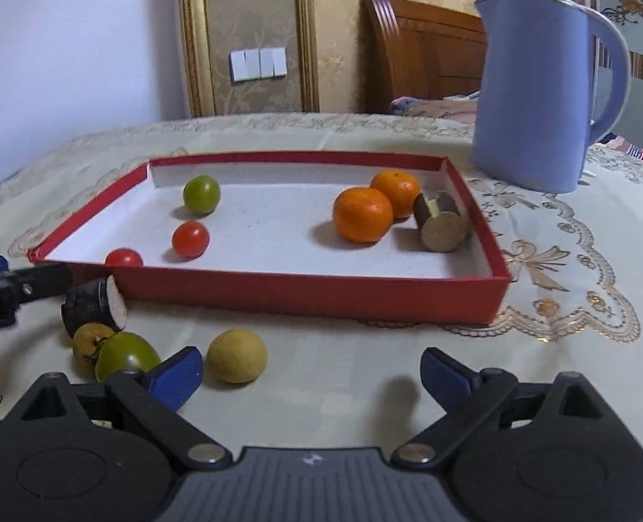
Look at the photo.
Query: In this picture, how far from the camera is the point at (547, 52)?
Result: ~274 millimetres
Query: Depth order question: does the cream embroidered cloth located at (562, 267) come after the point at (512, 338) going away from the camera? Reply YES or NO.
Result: YES
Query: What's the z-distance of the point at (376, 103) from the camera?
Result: ~1188 millimetres
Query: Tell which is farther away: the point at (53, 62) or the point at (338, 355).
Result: the point at (53, 62)
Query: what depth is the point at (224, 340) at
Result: ~160 millimetres
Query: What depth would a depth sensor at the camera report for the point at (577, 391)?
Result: ~70 millimetres
